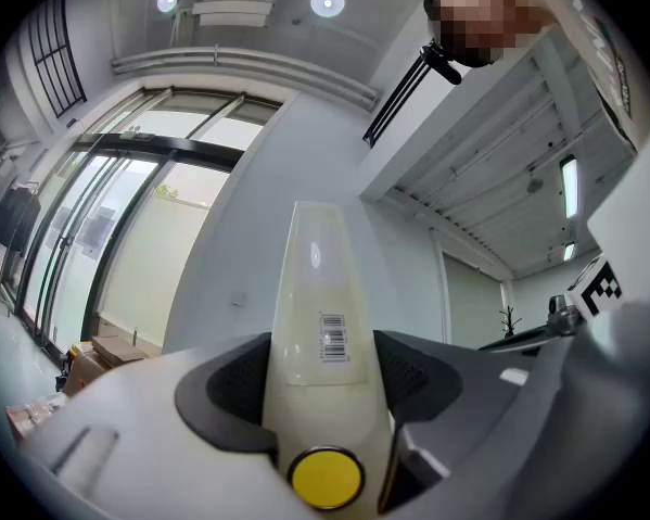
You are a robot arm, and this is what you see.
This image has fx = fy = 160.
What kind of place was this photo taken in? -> It was taken indoors, in a bright room with white walls and a high ceiling.
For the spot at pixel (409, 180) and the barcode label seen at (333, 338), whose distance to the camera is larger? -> the spot at pixel (409, 180)
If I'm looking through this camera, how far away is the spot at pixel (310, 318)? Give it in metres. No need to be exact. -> about 0.1m
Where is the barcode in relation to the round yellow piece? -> The barcode is above the round yellow piece.
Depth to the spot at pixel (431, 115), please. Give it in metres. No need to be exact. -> about 0.8m
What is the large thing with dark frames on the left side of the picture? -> Glass doors and windows
